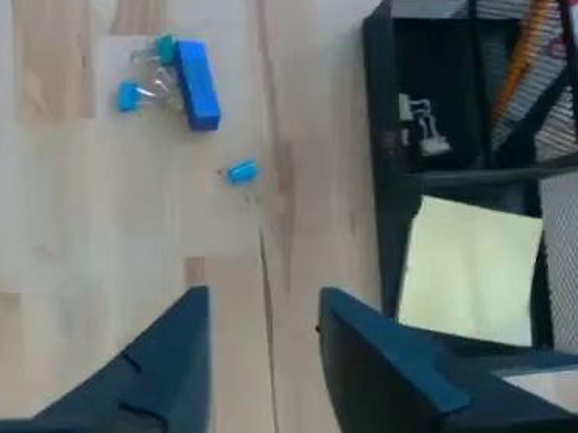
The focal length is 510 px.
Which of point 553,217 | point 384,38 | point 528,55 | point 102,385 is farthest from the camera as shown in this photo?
point 553,217

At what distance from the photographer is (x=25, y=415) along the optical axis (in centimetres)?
24.9

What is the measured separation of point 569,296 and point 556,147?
11.6 centimetres

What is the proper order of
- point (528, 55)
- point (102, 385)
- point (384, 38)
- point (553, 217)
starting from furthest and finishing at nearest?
point (553, 217) > point (384, 38) > point (528, 55) > point (102, 385)

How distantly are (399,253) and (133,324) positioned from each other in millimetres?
156

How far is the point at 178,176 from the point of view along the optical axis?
0.926 feet

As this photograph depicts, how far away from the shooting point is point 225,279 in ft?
0.93

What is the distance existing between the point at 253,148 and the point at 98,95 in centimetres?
9.2

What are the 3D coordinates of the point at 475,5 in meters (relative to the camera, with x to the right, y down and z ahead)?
(0.107, -0.122, 0.309)

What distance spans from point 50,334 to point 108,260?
0.161 ft

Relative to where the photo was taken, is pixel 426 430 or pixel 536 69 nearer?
pixel 426 430

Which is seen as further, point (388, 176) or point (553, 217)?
point (553, 217)

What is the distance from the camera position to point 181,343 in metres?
0.07

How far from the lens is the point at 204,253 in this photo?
0.28 metres

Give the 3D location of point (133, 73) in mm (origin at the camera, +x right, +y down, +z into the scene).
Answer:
(-89, -81, 281)

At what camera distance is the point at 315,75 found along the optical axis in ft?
1.02

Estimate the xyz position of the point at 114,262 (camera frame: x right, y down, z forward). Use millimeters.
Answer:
(-96, 25, 269)

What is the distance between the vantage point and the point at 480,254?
0.31 metres

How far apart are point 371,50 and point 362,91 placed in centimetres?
2.4

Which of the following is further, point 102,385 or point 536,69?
point 536,69

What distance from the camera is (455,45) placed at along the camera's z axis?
329 mm

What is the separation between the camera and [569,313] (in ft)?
1.09

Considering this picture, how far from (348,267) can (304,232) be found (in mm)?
33
